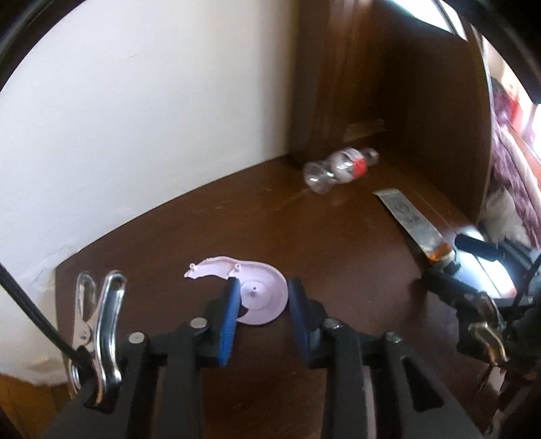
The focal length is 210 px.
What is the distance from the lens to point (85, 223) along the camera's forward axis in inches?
5.26

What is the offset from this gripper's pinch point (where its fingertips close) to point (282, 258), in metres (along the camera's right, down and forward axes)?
(0.014, -0.014, 0.013)

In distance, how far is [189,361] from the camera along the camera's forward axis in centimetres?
5.5

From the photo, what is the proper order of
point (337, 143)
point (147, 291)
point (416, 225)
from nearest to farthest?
point (147, 291) < point (416, 225) < point (337, 143)

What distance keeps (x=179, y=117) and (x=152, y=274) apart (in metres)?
0.119

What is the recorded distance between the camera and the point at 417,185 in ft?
0.655

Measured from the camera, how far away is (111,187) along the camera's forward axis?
5.26 inches

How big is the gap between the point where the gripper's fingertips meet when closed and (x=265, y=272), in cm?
0.7

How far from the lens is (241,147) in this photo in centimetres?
18.5

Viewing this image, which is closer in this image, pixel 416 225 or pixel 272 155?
pixel 416 225

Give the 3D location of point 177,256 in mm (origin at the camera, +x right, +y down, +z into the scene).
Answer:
(-63, 20, 144)

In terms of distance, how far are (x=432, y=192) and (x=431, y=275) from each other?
142mm

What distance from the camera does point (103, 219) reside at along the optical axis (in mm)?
145

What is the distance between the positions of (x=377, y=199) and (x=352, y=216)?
0.042 metres

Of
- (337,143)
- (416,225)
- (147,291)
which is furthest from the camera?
(337,143)

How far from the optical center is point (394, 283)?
0.420 ft

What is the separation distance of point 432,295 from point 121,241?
10.49 inches

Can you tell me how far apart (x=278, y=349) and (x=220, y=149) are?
0.165 metres

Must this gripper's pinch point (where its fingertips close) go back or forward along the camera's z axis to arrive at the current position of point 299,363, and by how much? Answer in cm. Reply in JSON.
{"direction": "back", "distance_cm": 3.0}

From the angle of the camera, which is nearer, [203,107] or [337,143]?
[203,107]

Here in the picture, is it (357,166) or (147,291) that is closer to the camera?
(147,291)

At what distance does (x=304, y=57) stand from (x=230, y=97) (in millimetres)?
69

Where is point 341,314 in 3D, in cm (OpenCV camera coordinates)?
(5.0, 5.5, 11.7)

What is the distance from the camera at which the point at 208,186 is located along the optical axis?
0.623 feet

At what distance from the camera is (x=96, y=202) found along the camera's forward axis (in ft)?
0.431

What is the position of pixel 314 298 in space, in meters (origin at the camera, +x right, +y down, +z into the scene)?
(0.033, 0.045, 0.125)

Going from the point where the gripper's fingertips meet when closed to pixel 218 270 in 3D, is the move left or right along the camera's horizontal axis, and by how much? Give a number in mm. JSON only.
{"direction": "left", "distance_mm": 30}
